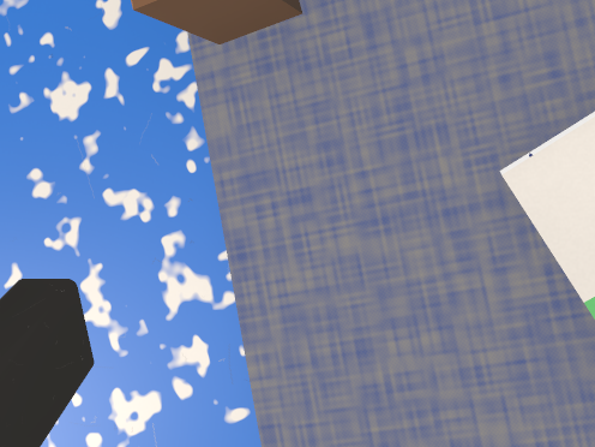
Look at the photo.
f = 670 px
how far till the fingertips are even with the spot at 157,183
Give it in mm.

82mm.

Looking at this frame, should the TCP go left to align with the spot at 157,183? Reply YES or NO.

YES

